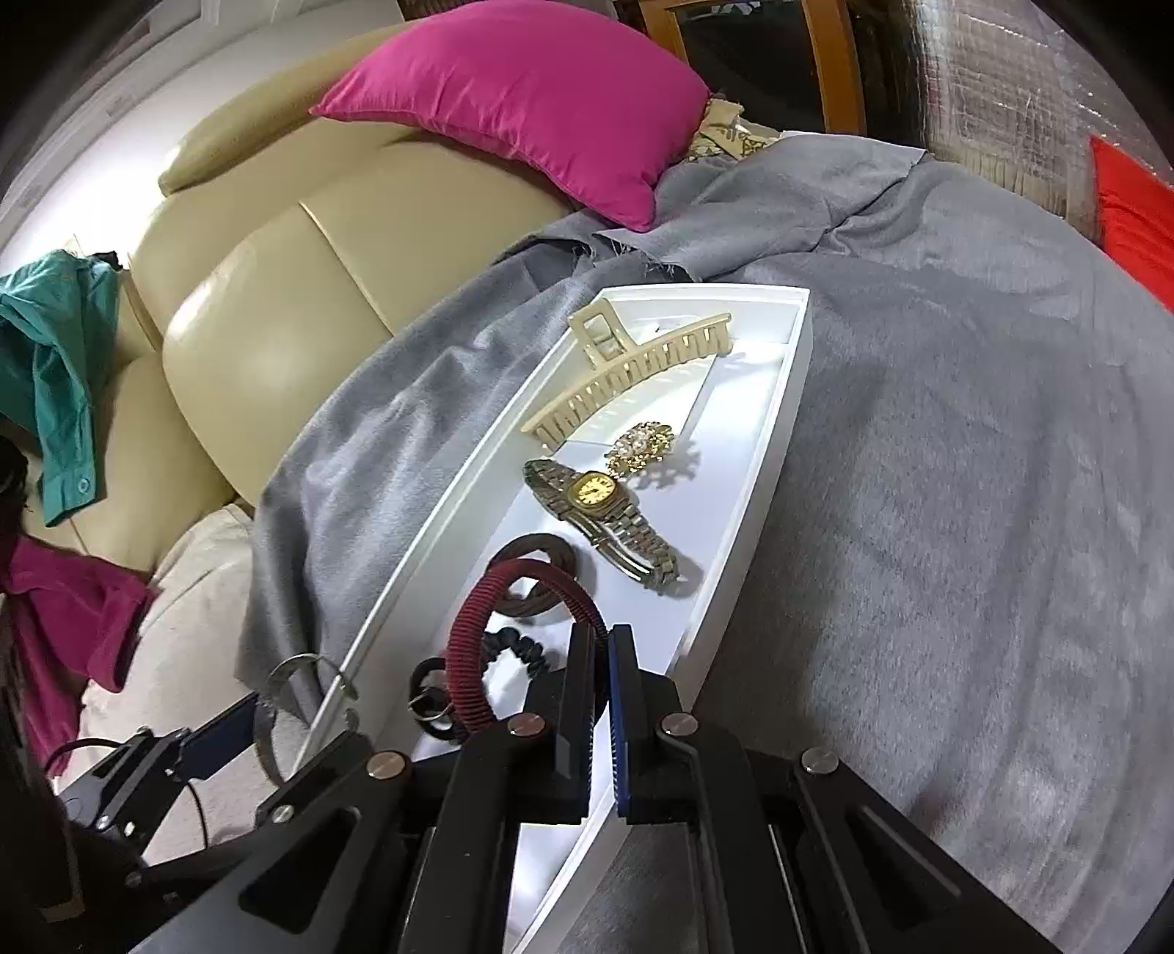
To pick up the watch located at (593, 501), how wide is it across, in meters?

0.029 m

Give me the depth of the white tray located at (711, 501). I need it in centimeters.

19.9 cm

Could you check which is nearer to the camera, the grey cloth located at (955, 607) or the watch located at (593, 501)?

the grey cloth

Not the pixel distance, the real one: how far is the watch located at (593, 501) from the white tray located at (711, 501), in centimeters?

5.4 cm

